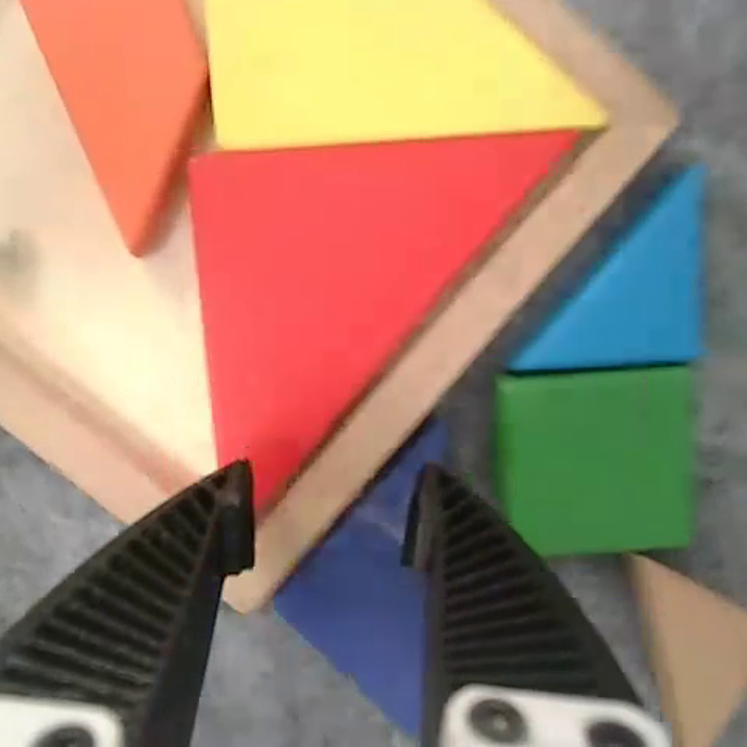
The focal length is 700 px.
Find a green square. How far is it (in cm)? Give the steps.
Position in the image: (595, 458)
Opposite edges: (496, 468), (691, 456)
Size in pixels = sqrt((691 - 496)**2 + (468 - 456)**2) = 195 px
True size ~ 3.6 cm
Depth = focal length * true size / size in pixels = 700 * 3.6 / 195 = 12.9 cm
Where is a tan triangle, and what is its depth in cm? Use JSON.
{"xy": [704, 662], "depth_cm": 14.2}
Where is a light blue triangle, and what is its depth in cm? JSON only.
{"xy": [634, 287], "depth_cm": 13.1}
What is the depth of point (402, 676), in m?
0.137
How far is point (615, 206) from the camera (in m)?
0.137
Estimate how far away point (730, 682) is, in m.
0.143
